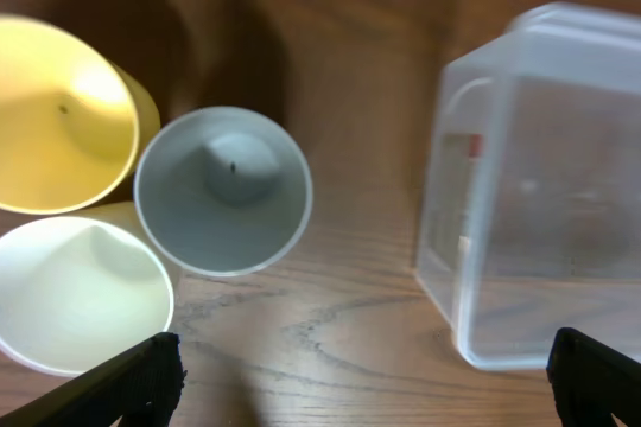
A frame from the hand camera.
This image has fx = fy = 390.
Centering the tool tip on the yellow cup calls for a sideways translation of 168 millimetres to the left.
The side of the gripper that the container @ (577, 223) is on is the right.
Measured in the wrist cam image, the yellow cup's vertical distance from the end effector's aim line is 25 millimetres up.
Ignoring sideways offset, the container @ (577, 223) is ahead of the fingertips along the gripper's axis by 221 millimetres.
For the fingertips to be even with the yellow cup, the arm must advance 152 millimetres.
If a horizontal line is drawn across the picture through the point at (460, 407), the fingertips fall above it.
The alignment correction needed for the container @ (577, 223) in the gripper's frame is 188 millimetres to the right and 80 millimetres down.
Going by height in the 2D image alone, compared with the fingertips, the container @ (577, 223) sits higher.
